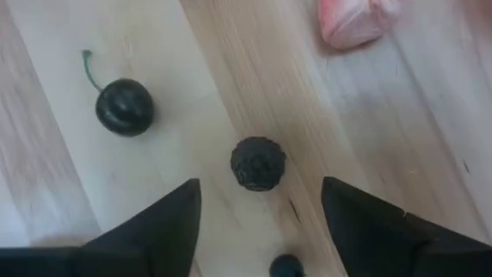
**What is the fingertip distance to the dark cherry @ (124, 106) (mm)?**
68

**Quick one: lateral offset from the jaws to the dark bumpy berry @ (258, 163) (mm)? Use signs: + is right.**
-1

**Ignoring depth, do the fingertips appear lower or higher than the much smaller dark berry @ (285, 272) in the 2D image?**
higher

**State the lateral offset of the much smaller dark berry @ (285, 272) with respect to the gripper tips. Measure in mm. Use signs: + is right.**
11

